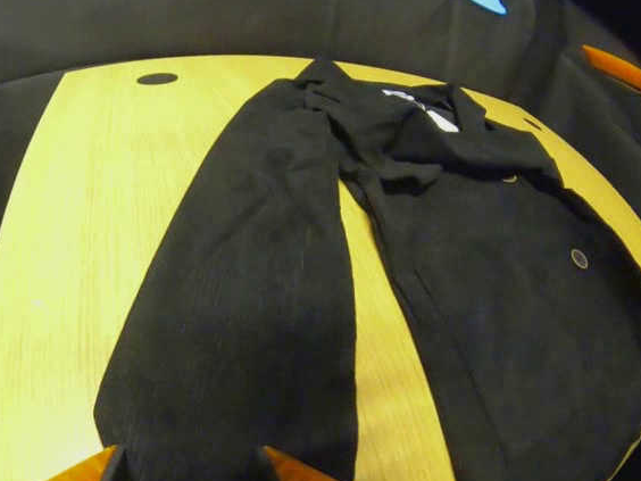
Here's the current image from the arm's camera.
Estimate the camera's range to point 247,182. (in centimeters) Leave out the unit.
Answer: 25
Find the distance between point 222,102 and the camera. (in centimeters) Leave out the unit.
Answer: 37
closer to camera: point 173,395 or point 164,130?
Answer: point 173,395
